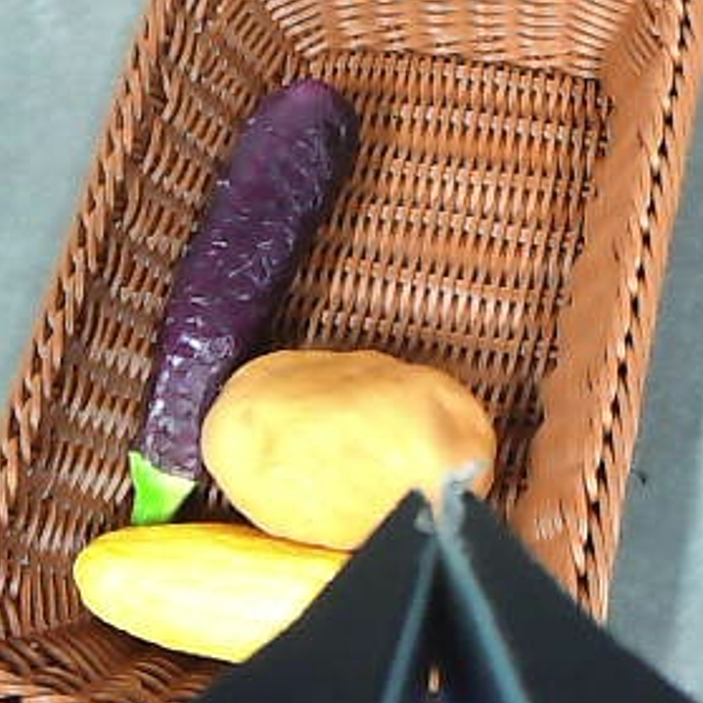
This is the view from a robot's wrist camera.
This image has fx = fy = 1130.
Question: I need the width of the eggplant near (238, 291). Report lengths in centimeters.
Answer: 3.6 cm

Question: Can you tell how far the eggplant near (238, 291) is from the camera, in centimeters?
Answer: 37.1 cm

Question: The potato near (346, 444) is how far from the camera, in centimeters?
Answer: 32.5 cm

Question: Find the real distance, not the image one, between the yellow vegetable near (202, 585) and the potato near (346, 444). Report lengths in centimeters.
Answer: 6.3 cm

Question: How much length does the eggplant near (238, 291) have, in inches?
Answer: 5.5 in

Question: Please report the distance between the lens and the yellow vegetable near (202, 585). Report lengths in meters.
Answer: 0.338 m

